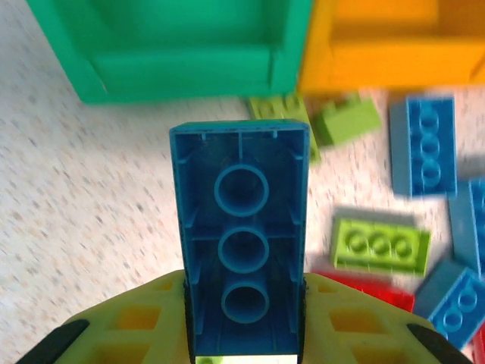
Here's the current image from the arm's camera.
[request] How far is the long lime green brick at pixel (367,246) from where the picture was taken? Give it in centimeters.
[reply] 19.4 cm
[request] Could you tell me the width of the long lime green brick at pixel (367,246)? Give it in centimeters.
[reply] 3.3 cm
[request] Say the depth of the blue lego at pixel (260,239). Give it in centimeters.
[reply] 8.8 cm
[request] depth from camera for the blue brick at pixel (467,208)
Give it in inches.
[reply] 7.5 in
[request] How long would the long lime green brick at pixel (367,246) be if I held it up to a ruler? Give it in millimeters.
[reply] 66 mm
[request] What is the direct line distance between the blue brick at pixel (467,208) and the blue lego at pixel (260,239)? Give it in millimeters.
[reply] 175 mm
